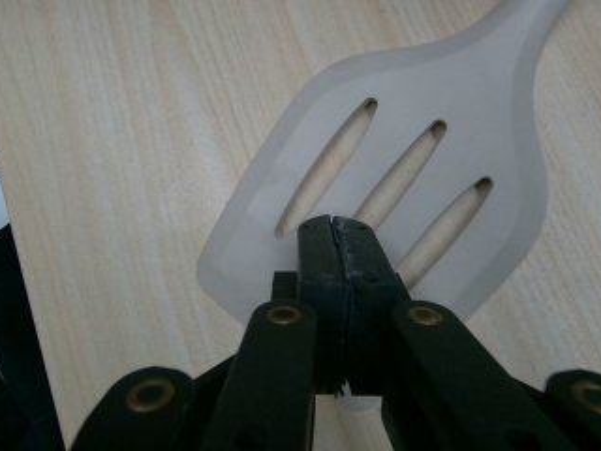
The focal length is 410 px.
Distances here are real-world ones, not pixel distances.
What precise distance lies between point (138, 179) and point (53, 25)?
6.3 centimetres

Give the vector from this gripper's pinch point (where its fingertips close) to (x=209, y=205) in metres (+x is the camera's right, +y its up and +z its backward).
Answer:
(-0.035, 0.014, -0.010)

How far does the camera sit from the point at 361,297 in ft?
0.25

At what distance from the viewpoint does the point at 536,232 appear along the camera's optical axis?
0.11 metres

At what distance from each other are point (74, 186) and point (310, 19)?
91mm

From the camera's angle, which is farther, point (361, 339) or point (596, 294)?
point (596, 294)

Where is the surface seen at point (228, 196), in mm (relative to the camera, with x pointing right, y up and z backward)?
(-22, 9, -122)

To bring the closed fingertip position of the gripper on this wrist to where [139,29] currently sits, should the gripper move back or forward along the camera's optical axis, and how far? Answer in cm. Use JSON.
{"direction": "forward", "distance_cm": 2.0}

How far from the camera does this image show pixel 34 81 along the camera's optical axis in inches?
5.24

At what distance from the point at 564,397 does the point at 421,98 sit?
0.293ft

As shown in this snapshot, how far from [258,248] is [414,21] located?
84 millimetres

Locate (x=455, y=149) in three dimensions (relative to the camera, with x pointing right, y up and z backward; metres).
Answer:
(0.045, 0.022, -0.118)

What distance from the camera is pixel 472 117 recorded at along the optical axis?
0.12 metres

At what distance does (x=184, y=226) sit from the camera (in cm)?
12.2

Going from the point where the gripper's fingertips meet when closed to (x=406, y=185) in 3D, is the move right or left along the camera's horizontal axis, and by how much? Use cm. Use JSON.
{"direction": "right", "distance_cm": 2.3}

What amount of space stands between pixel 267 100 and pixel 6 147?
0.09 meters

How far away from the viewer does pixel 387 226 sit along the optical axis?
11.5cm

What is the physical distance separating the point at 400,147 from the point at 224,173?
2.09 inches

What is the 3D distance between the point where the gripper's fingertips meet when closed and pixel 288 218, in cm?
1.8

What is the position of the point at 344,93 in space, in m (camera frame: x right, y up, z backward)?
(0.013, 0.040, -0.123)

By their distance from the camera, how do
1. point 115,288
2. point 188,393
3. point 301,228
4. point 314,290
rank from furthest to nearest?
point 115,288 → point 301,228 → point 314,290 → point 188,393

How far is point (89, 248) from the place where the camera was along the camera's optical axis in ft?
0.41

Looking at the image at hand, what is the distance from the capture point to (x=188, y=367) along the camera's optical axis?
0.382 ft

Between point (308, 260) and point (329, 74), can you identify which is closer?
point (308, 260)

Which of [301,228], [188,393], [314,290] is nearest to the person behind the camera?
[188,393]

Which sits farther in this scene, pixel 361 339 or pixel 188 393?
pixel 361 339

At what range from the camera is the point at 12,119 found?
13.2 centimetres
